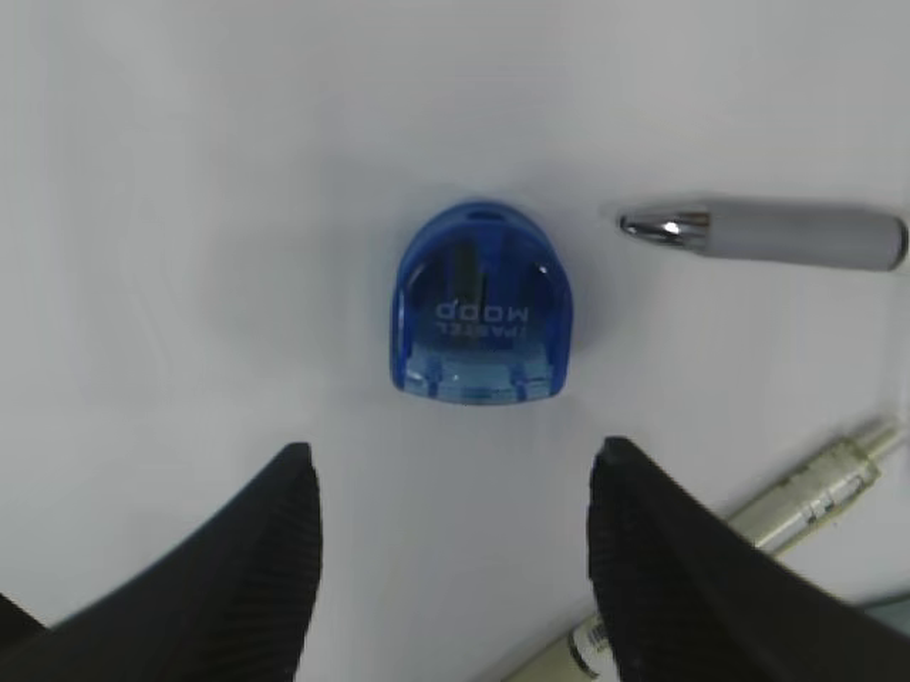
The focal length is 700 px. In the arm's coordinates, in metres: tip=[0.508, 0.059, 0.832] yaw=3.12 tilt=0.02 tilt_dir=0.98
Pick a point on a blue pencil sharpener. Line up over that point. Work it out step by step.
Blue pencil sharpener: pixel (484, 314)
Where the gripper would land: (450, 395)
Gap right in the image ≈ 0.007 m
Gap up in the image ≈ 0.018 m
Image right, in the arm's axes = (cos(yaw), sin(yaw)) = (cos(3.12), sin(3.12)) = (-1.000, 0.022)
Image up, in the arm's axes = (-sin(yaw), cos(yaw)) = (-0.022, -1.000)
Move = gap right × image right + gap up × image up = 0.007 × (-1.000, 0.022) + 0.018 × (-0.022, -1.000) = (-0.007, -0.018) m
Target = tip + move = (0.508, 0.059) + (-0.007, -0.018) = (0.501, 0.041) m
Length of the move = √((-0.007)² + (-0.018)²) = 0.019 m
Lined up to begin with (within 0.02 m)? 0.019 < 0.02, so yes
